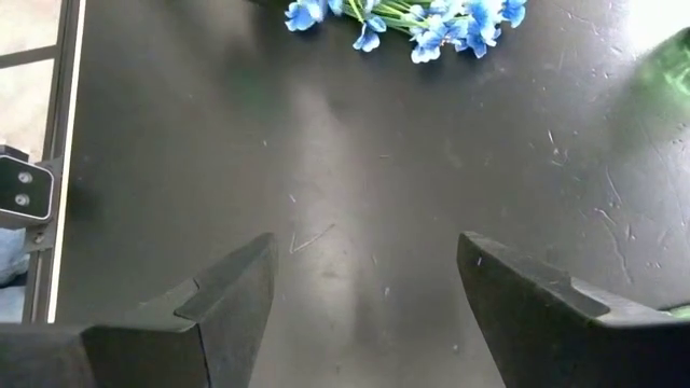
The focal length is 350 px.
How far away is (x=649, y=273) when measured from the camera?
228 mm

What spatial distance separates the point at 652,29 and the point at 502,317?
1.111 ft

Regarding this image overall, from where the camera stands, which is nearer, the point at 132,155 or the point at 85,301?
the point at 85,301

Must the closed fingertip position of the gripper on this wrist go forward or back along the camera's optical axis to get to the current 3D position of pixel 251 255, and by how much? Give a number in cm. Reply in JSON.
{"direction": "back", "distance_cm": 2.4}

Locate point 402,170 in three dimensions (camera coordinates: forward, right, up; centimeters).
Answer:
(26.7, 4.5, 1.5)

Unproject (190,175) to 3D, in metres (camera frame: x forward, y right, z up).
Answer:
(0.285, -0.124, 0.012)

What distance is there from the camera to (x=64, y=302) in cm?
26.0

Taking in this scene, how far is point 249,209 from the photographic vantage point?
0.270 m

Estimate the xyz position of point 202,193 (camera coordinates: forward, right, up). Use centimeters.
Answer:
(27.8, -11.2, -0.3)

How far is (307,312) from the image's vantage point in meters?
0.241

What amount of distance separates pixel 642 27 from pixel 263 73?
321 millimetres

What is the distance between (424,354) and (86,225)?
0.275 metres

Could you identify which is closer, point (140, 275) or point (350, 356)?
point (350, 356)

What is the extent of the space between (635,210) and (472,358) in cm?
15.4

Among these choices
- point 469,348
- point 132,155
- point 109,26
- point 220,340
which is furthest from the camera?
point 109,26

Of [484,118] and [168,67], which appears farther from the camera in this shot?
[168,67]

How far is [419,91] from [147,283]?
0.260 metres

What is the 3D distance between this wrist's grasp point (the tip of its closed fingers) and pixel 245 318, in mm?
46

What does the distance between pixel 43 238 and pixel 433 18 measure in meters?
0.355

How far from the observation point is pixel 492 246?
0.092 metres

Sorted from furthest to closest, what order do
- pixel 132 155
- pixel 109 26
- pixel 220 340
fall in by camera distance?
1. pixel 109 26
2. pixel 132 155
3. pixel 220 340

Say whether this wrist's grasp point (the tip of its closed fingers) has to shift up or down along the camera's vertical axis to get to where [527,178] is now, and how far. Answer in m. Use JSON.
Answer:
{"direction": "up", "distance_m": 0.027}

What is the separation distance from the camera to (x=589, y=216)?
0.243 metres

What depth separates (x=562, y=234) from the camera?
0.792 ft

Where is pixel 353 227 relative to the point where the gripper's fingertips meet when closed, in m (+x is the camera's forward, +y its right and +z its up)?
(0.148, -0.003, -0.009)

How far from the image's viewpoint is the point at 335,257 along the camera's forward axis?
25.1cm

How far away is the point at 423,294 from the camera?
237 mm
